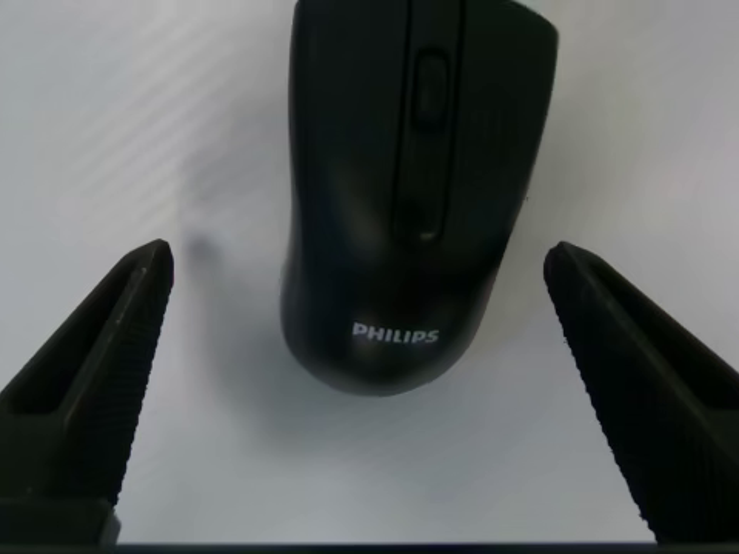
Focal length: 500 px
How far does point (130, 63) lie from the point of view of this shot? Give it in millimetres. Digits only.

119

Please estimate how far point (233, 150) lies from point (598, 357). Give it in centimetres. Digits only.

10.0

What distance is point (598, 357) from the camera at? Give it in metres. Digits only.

0.105

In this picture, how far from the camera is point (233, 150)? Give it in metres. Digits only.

0.130

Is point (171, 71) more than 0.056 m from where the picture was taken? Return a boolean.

true

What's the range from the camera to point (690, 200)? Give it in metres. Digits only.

0.151

